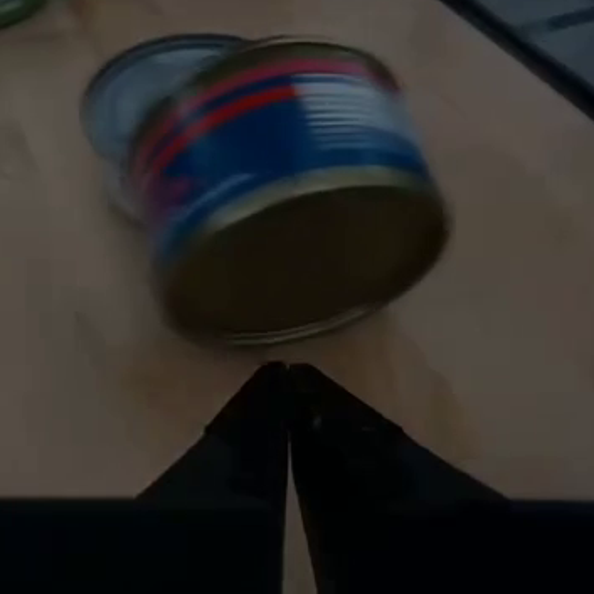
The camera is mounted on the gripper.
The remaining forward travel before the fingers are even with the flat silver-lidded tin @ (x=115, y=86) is 12 cm.
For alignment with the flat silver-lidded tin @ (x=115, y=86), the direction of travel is left.
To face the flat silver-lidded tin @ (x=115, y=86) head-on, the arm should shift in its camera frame up.
